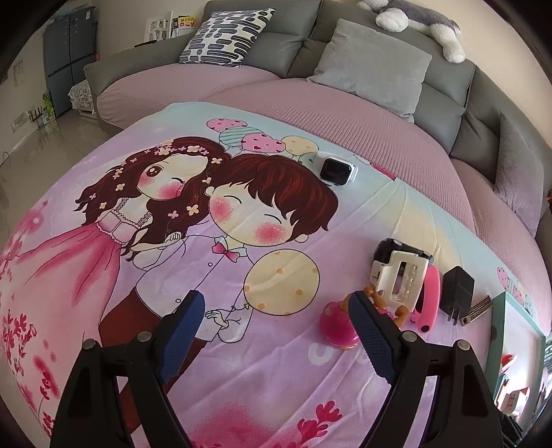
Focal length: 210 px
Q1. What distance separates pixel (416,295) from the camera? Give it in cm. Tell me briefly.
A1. Maybe 15.1 cm.

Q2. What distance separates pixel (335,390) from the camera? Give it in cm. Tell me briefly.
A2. Maybe 12.9 cm.

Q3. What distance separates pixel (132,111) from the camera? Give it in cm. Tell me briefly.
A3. Maybe 53.5 cm.

